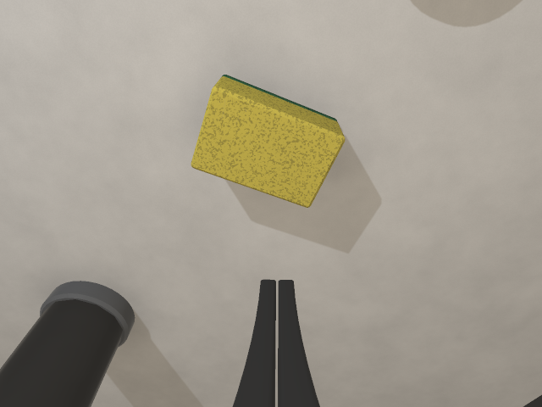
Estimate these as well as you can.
- Give me the range from the camera to the sponge at column 266, row 142. Roughly is fine. Say it as you would aloud.
- twenty-one centimetres
- Give me the depth of point column 277, row 25. Roughly is fine. Say it as you would aloud.
- twenty-one centimetres
- Estimate the camera's range to point column 535, row 7. Roughly is fine. Say it as you would aloud.
- twenty centimetres
- From the camera's point of view, which is nearer: point column 268, row 270 or point column 223, row 364?
- point column 268, row 270
- Give the range difference of point column 190, row 315 relative to point column 417, row 27. Roughly is fine. Say it as you would aloud.
- fifteen centimetres
- Judging from the image, how far is the sponge at column 266, row 142 from point column 417, row 27? Roughly is fine. Say it as you would aloud.
- twelve centimetres
